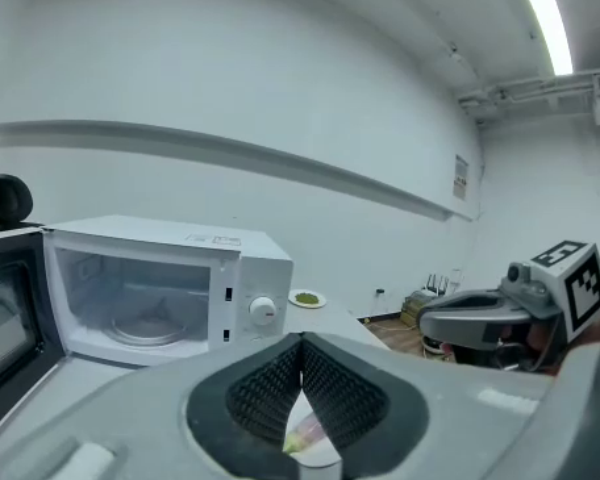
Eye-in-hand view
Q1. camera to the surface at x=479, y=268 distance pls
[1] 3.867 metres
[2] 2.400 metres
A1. [2]

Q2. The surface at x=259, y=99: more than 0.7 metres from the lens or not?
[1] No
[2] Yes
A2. [2]

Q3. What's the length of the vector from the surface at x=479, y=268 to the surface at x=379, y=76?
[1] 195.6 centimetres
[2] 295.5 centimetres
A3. [2]

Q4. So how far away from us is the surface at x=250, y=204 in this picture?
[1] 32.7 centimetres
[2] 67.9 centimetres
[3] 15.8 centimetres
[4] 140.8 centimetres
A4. [4]

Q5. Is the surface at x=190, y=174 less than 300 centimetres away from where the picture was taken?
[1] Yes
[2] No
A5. [1]

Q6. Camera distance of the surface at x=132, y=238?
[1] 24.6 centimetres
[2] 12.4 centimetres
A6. [1]

